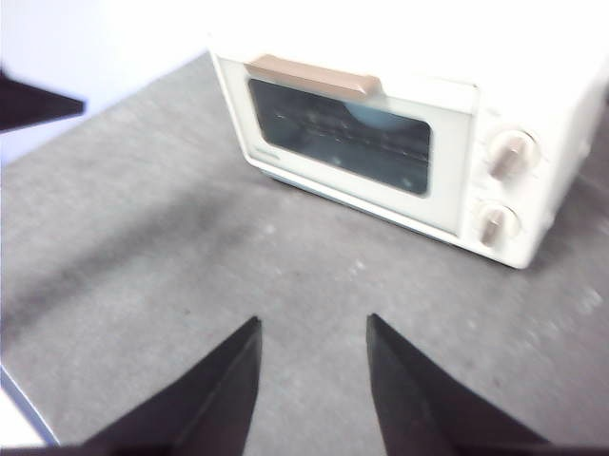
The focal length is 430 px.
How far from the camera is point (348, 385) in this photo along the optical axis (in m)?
0.373

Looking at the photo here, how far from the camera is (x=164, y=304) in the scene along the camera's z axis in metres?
0.461

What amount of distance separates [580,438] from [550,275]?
0.511ft

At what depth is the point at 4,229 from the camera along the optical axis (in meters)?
0.590

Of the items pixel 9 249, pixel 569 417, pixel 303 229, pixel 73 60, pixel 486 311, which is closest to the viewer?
pixel 569 417

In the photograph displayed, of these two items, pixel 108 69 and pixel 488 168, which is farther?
pixel 108 69

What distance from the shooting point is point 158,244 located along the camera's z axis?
52.9cm

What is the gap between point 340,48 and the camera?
14.56 inches

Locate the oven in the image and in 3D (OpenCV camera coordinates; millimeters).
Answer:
[381,142], at (66, -80, 412)

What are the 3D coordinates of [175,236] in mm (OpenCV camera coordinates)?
(-170, 12, 535)

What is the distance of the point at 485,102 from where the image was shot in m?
0.315

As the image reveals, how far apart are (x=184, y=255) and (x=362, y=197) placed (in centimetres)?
22.1

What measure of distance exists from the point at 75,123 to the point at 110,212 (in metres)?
0.298

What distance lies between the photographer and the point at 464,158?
360 millimetres

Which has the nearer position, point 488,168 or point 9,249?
point 488,168

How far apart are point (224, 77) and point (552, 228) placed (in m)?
0.399

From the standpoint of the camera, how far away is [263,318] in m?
0.432

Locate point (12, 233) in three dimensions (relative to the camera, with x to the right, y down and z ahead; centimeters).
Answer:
(-40.5, 0.9, 58.2)
